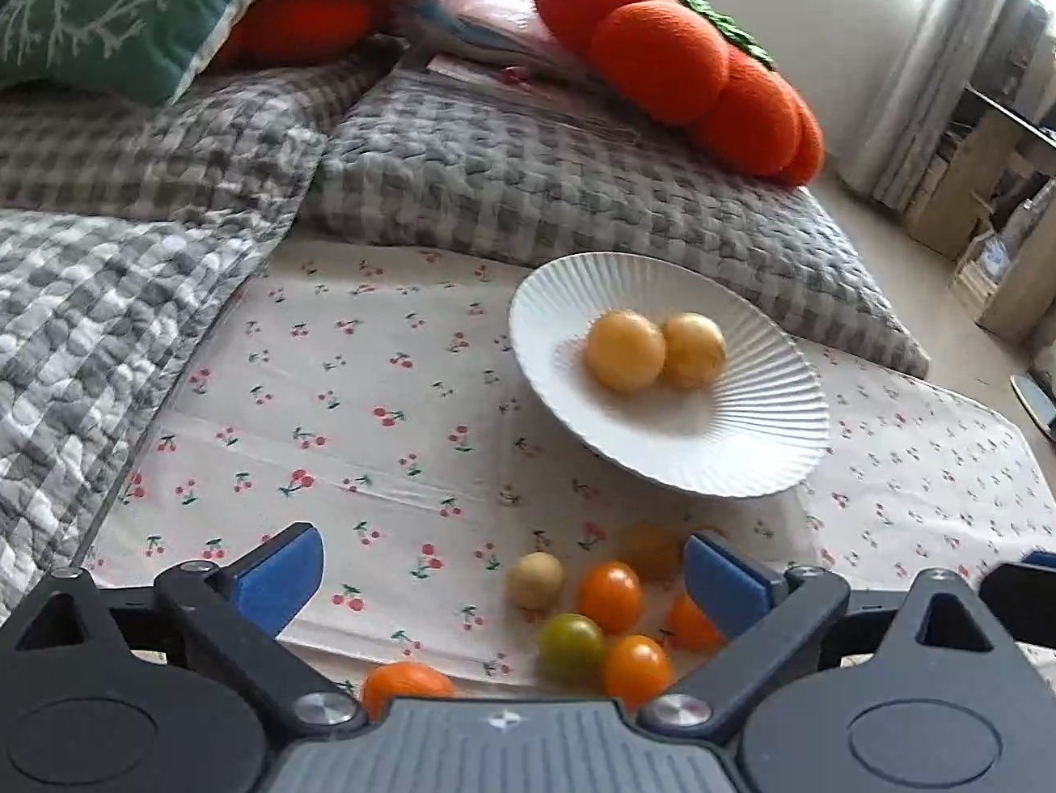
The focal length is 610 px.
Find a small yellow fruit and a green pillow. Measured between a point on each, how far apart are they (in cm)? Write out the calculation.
Small yellow fruit: pixel (623, 347), depth ≈ 35.0 cm
Green pillow: pixel (141, 0), depth ≈ 33.6 cm
Gap across the image ≈ 45.3 cm
Depth gap = 35.0 - 33.6 = 1.4 cm
Distance = √(gap across the image² + depth gap²) = √(45.3² + 1.4²) = 45.3 cm
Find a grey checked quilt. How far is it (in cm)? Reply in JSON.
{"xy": [433, 160], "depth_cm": 42.4}
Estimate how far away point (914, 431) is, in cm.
44.4
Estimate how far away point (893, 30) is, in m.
1.675
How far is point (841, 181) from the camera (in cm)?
207.5
